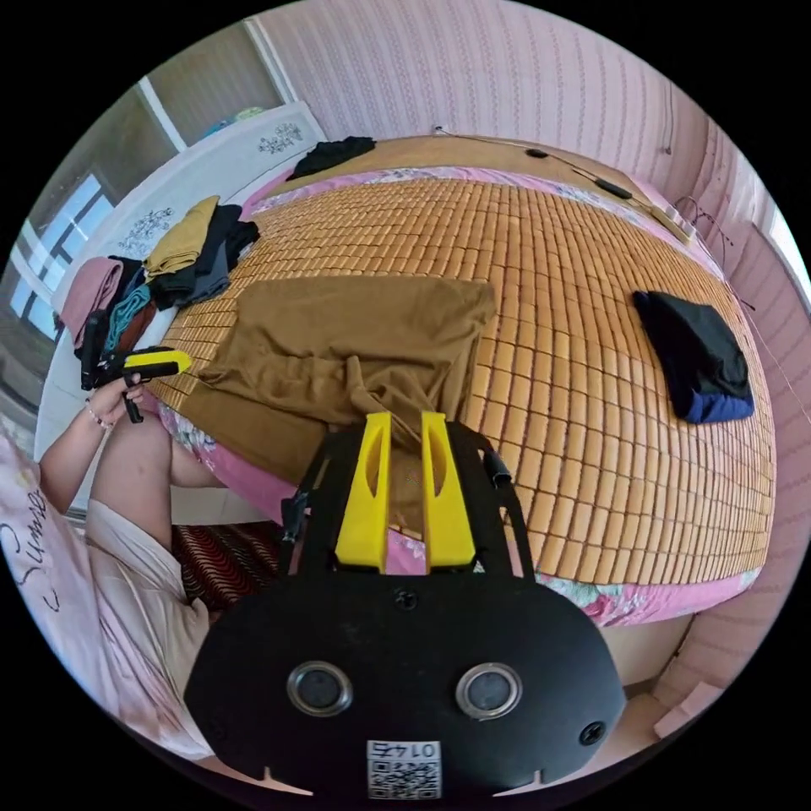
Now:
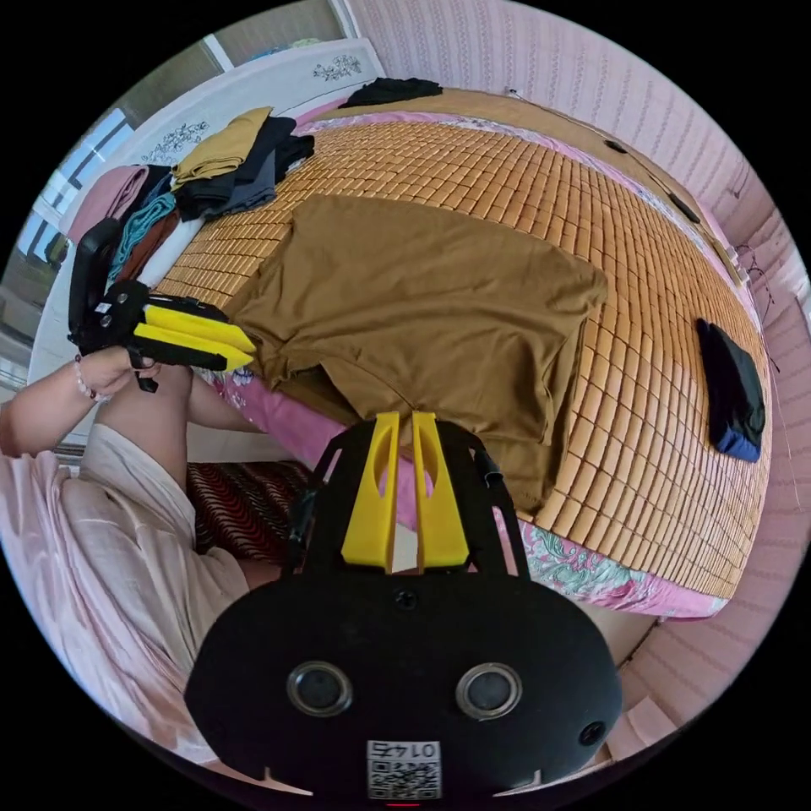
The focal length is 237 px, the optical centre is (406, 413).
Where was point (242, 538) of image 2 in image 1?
[227, 588]
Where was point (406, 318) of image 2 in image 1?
[312, 382]
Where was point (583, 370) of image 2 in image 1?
[476, 389]
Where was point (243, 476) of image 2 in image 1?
[231, 535]
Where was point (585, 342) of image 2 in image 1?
[477, 362]
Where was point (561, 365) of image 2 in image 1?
[447, 392]
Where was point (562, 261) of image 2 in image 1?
[448, 291]
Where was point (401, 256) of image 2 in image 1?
[310, 329]
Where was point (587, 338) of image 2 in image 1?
[480, 357]
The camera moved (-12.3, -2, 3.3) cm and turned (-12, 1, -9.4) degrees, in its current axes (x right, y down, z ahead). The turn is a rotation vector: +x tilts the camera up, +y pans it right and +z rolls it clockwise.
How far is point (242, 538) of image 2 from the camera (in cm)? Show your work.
Same point in image 1: (227, 588)
Lens distortion: too large to triangulate
Depth by eye: about 36.7 cm
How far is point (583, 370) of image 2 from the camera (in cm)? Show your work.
Same point in image 1: (476, 389)
Lens distortion: too large to triangulate
Depth by eye: about 24.0 cm
